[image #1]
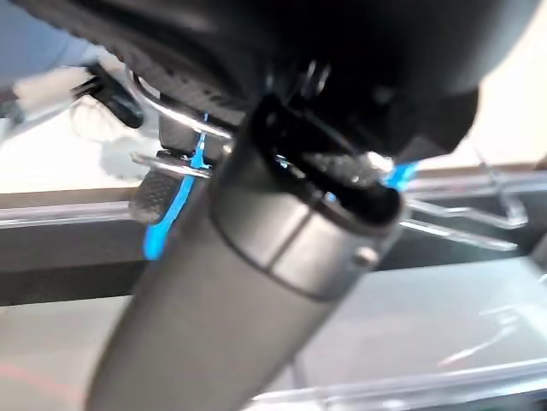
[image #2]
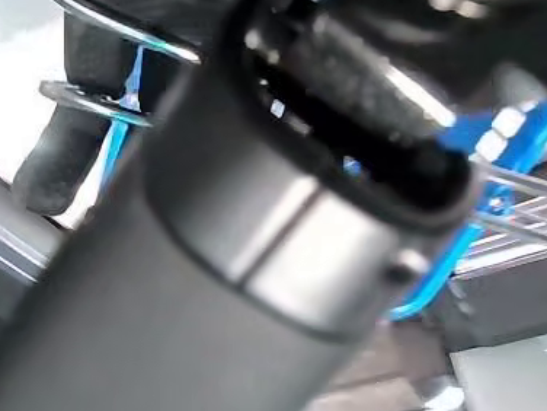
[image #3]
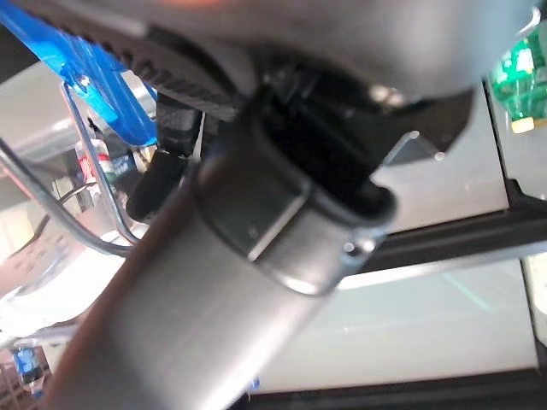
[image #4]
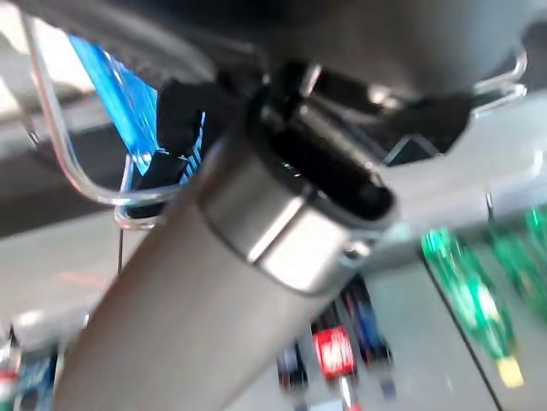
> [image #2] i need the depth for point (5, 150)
25.8 inches
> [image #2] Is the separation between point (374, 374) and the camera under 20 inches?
no
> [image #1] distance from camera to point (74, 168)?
23.2 inches
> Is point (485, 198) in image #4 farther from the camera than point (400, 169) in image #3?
no
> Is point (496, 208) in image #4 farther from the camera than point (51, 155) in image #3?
no
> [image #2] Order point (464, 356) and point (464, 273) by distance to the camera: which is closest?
point (464, 273)
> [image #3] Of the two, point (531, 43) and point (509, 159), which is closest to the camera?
point (531, 43)
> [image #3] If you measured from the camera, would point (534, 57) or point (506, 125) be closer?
point (534, 57)
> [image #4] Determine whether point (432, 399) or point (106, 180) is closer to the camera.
point (432, 399)
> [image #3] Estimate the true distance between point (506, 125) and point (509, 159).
2.9 inches
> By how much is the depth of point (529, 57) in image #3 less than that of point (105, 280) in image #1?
11.9 inches
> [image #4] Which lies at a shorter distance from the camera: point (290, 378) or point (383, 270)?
point (290, 378)
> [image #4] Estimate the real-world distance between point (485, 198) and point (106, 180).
32.0 inches
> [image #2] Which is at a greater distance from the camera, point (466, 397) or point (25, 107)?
point (466, 397)
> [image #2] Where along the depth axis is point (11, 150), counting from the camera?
25.8 inches
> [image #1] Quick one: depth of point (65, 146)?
22.0 inches
